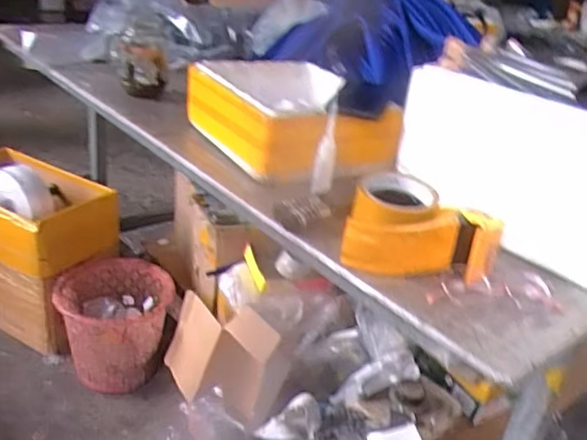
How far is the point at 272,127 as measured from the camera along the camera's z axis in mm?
755

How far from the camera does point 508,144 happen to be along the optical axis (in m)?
0.696

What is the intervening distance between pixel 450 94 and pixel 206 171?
35.3 cm

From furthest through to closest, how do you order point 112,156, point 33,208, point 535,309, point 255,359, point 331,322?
point 112,156 → point 33,208 → point 331,322 → point 255,359 → point 535,309

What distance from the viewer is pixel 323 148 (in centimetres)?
73.2

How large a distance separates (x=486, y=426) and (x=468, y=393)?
0.097 m

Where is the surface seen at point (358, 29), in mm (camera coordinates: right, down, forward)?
(114, -332, 1015)

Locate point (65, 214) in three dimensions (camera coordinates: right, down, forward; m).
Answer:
(-0.606, -0.014, 1.552)

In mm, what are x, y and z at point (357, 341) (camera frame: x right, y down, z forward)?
(146, 275, 1317)

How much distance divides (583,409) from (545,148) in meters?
1.127

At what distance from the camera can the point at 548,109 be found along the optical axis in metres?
0.633

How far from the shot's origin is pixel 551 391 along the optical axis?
72.0 centimetres

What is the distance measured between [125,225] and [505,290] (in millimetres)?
1512

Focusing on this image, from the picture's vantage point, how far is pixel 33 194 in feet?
4.964

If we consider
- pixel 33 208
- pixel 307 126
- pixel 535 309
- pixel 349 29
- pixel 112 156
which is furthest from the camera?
pixel 112 156

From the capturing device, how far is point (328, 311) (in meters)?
1.359

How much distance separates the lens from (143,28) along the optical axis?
1.007 meters

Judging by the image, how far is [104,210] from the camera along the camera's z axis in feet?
5.008

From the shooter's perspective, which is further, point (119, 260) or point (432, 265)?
point (119, 260)

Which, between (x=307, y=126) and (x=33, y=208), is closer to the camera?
(x=307, y=126)

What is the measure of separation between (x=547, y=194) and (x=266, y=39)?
0.841 m

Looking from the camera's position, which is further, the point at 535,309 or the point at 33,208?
the point at 33,208

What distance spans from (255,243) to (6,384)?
70.9 centimetres
